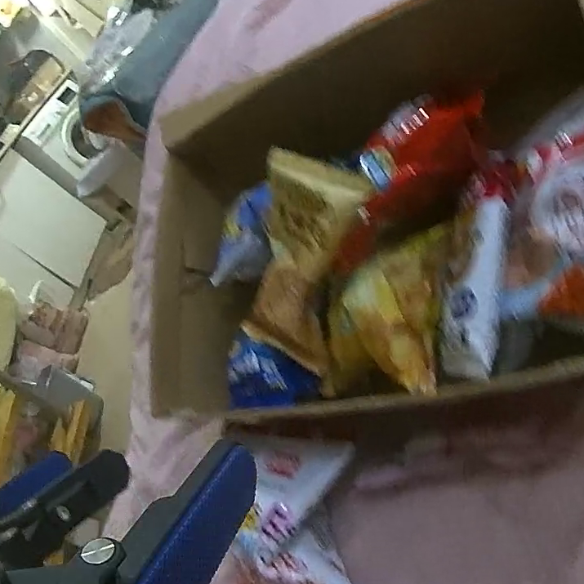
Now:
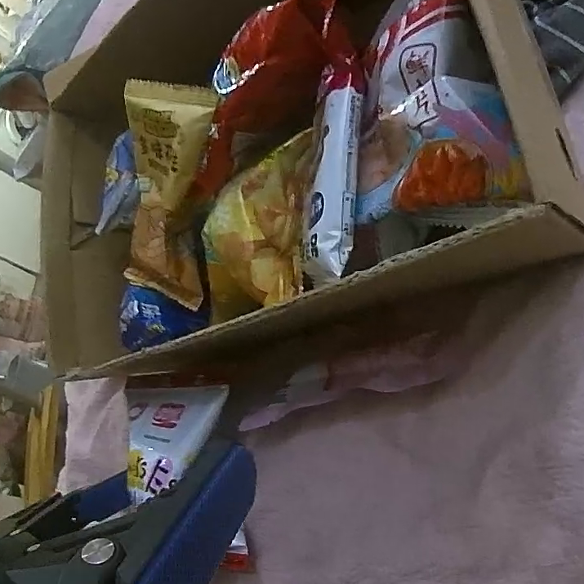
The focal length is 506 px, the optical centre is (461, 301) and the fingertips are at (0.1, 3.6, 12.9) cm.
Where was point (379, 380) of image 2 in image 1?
[497, 454]
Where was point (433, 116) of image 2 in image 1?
[582, 243]
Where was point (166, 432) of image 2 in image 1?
[281, 480]
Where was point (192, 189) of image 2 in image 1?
[334, 264]
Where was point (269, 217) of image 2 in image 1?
[407, 301]
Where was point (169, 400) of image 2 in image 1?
[281, 450]
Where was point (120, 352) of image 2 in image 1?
[233, 401]
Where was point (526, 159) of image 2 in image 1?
out of view
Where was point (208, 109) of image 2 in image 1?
[359, 195]
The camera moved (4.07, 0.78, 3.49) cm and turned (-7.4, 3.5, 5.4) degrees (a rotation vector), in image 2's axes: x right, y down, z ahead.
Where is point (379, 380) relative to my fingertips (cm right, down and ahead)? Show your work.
In image 1: (497, 454)
Lens distortion: small
With the camera's turn undone = (497, 454) rotated by (7.4, -3.5, -5.4) degrees = (476, 382)
Shift in x = 476 - 379 = 97 px
Pixels from centre = 476 - 461 = 15 px
Depth = (focal length * move right - pixels from centre * move ahead) / shift = (506 * 4.07 - 15 * 3.49) / 97 = (2059.42 - 52.35) / 97 = 2007.07 / 97 = 20.7 cm
Right of the camera = (x - centre x) * depth / focal length = (379 - 461) * 20.7 / 506 = -3.4 cm
Down from the camera = (y - centre y) * depth / focal length = (380 - 301) * 20.7 / 506 = 3.2 cm
From the fingertips = (right, down, depth) - fingertips = (-3.4, 3.2, 20.7) - (0.1, 3.6, 12.9) = (-3.5, -0.4, 7.8) cm
Would the fingertips close on that exact spot? no
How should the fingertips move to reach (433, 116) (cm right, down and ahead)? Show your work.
In image 1: (582, 243)
Lens distortion: small
With the camera's turn undone = (582, 243) rotated by (7.4, -3.5, -5.4) degrees = (543, 167)
Shift in x = 543 - 433 = 110 px
Pixels from centre = 543 - 461 = 82 px
Depth = (focal length * move right - pixels from centre * move ahead) / shift = (506 * 4.07 - 82 * 3.49) / 110 = (2059.42 - 286.18) / 110 = 1773.24 / 110 = 16.1 cm
Right of the camera ~ -0.9 cm
Down from the camera ~ -6.2 cm
From the fingertips = (right, down, depth) - fingertips = (-0.9, -6.2, 16.1) - (0.1, 3.6, 12.9) = (-1.0, -9.8, 3.2) cm
Would the fingertips close on that exact spot? no
